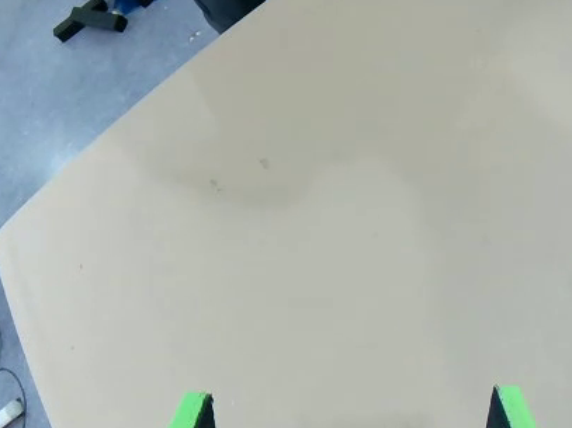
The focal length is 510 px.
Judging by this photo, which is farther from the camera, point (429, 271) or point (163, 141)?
point (163, 141)

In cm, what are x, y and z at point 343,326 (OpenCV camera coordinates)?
(5.1, 9.8, 43.5)

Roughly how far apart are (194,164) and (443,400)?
34.4 centimetres

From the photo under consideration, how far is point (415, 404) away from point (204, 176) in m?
0.311

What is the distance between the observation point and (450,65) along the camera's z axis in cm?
47.6

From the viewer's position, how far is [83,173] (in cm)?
59.5

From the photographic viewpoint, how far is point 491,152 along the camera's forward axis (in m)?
0.436

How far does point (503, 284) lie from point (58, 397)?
48.2 cm

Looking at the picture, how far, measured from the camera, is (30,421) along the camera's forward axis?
60.18 inches

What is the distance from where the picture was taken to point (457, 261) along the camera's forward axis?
41.8 centimetres

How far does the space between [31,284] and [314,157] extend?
38.0cm

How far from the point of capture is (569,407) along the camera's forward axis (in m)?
0.348

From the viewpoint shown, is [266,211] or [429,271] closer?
[429,271]

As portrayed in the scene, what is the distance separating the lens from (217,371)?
46.1 centimetres

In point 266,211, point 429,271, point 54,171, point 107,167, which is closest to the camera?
point 429,271

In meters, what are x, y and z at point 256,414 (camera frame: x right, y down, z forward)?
(-0.026, 0.182, 0.436)

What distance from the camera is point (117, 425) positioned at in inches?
18.81

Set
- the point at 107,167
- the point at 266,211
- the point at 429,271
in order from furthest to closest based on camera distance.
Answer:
1. the point at 107,167
2. the point at 266,211
3. the point at 429,271

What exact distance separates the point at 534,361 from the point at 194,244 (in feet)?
1.117

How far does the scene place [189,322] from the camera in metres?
0.486

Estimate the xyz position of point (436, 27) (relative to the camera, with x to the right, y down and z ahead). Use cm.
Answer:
(15.8, -19.6, 49.4)

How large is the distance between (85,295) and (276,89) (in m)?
0.314
